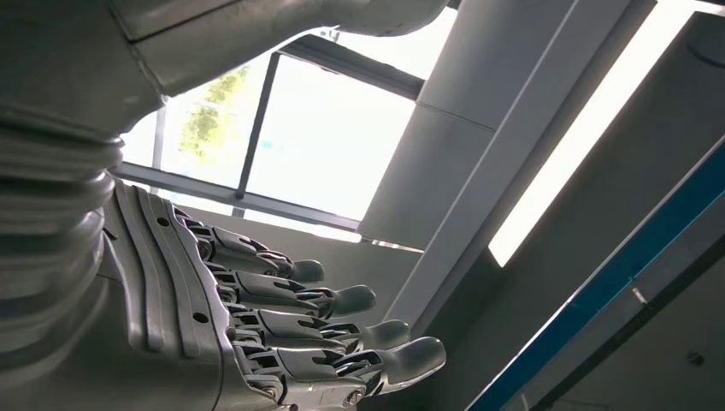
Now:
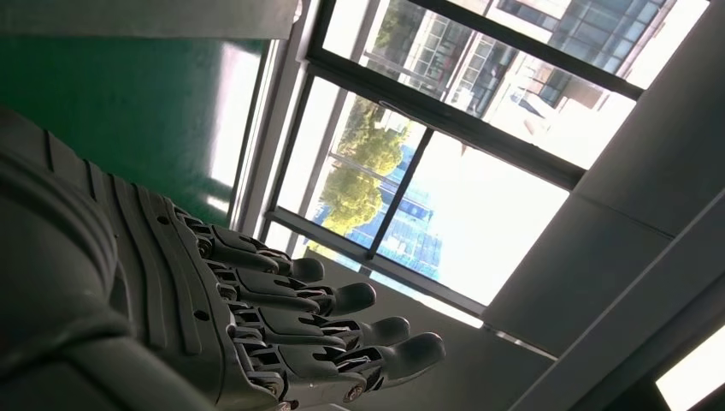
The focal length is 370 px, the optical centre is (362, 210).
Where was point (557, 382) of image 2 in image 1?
[427, 270]
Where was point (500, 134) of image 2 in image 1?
[347, 52]
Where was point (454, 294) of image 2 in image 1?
[329, 216]
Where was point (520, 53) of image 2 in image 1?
out of view
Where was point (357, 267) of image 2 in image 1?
[230, 210]
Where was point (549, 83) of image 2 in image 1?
out of view
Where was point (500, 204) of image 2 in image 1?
[357, 123]
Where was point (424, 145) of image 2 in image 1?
[273, 72]
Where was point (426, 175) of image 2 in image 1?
[282, 104]
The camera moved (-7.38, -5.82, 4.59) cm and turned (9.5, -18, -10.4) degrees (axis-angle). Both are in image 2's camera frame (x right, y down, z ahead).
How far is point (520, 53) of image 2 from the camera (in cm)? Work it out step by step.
In image 1: out of view, so can't triangulate
Depth ≈ 205.4 cm
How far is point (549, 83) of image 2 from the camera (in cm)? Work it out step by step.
In image 1: out of view, so can't triangulate
Depth ≈ 205.9 cm
